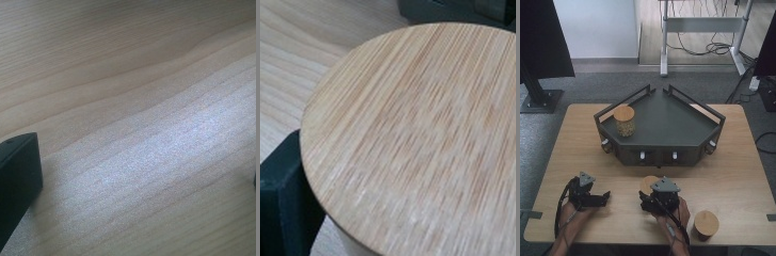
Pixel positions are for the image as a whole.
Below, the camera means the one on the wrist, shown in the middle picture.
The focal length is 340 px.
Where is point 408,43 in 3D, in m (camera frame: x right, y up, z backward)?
(0.005, 0.020, -0.079)

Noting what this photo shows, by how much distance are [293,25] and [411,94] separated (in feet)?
0.619

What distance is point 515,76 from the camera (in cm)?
7.0

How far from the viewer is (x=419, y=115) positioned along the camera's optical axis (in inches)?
2.57

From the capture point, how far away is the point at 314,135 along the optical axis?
64 mm

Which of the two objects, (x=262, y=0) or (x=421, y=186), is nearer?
(x=421, y=186)

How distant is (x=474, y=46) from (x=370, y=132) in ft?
0.108

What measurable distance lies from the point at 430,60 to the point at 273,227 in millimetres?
46

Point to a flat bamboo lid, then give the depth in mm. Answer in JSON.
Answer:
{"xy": [461, 145], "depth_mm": 60}

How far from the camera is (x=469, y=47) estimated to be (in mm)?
76

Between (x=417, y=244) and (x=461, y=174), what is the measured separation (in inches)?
0.54

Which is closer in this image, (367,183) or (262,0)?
(367,183)

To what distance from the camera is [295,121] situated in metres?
0.180

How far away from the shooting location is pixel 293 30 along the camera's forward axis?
230 mm

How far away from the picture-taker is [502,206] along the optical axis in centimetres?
5.2

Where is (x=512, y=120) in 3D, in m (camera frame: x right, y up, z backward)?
(0.023, 0.001, -0.063)

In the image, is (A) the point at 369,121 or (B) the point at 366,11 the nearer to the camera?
(A) the point at 369,121

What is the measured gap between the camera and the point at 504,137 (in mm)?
61
